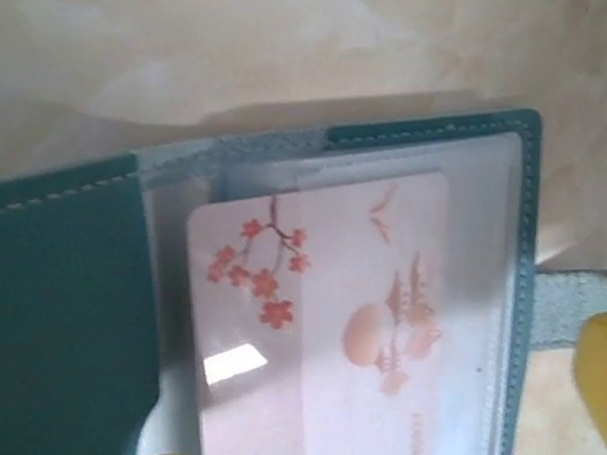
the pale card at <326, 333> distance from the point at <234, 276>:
23 millimeters.
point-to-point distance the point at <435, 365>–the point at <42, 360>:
82 millimeters.
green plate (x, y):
No green plate visible.
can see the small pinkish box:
No.
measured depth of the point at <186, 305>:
101 millimeters.
